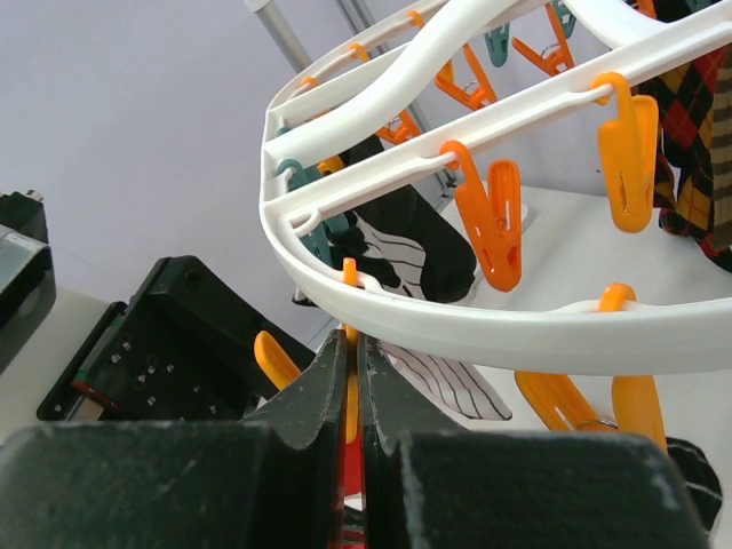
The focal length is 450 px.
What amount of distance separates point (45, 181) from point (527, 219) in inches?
27.08

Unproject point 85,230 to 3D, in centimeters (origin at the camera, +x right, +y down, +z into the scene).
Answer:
(-40.7, -7.5, 62.3)

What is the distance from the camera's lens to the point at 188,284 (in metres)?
0.19

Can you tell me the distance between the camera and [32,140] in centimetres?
56.1

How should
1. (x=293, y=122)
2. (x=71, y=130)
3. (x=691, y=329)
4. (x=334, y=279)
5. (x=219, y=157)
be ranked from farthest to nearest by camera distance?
(x=219, y=157) → (x=71, y=130) → (x=293, y=122) → (x=334, y=279) → (x=691, y=329)

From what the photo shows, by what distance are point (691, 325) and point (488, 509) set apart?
0.272ft

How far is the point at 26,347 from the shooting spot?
0.15 metres

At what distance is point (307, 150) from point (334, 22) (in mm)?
615

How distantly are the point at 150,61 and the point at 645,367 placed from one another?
70.2 centimetres

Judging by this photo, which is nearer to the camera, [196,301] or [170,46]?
[196,301]

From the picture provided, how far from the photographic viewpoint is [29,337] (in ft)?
0.51

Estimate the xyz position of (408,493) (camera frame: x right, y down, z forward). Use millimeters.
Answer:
(3, 15, 32)

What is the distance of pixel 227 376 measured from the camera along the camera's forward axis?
0.20m

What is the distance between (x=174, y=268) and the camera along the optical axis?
184 mm

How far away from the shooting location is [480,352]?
111mm

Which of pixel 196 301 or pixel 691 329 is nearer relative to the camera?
pixel 691 329

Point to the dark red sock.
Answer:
[352,486]

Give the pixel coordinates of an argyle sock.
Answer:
[686, 127]

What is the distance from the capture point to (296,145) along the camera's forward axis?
21.7 cm
